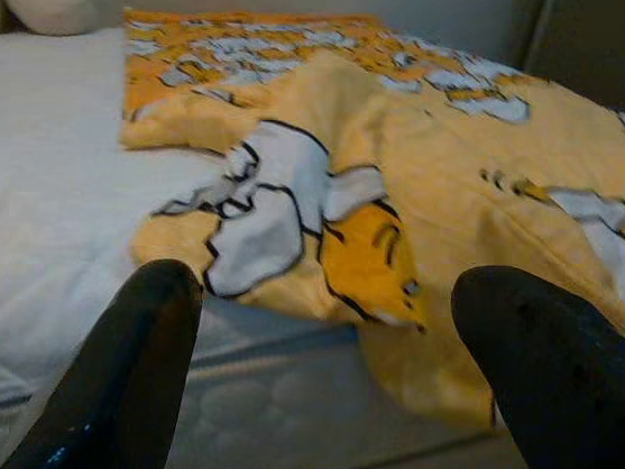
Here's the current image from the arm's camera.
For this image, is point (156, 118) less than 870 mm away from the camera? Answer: yes
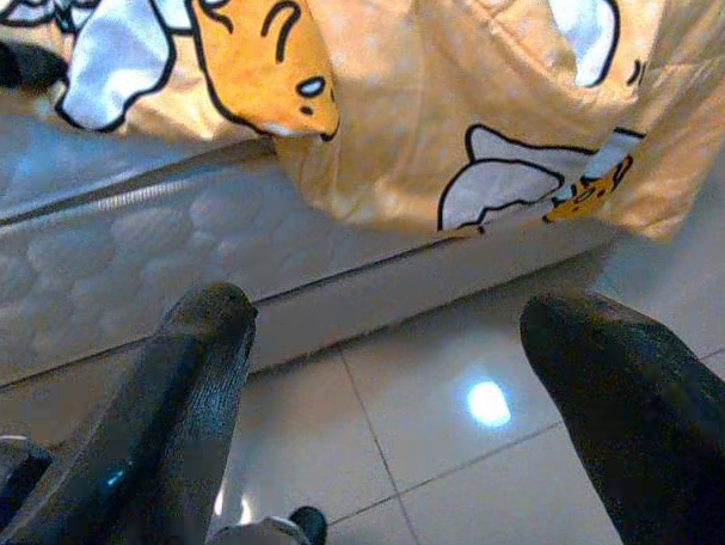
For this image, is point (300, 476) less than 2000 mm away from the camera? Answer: yes
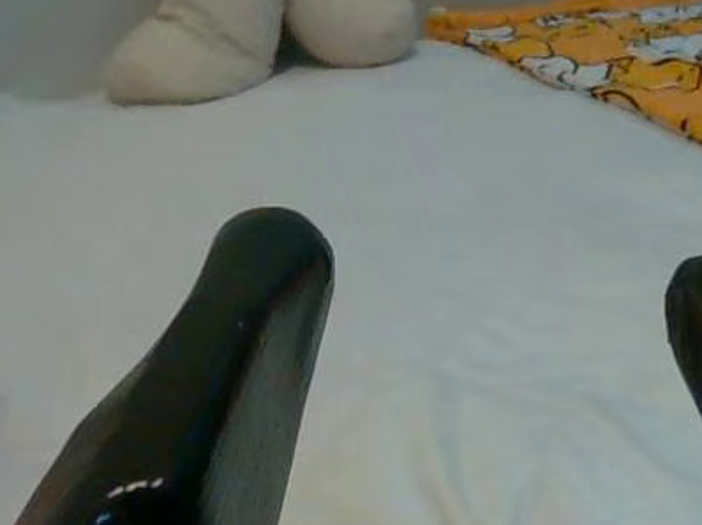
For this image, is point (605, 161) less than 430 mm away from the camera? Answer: no
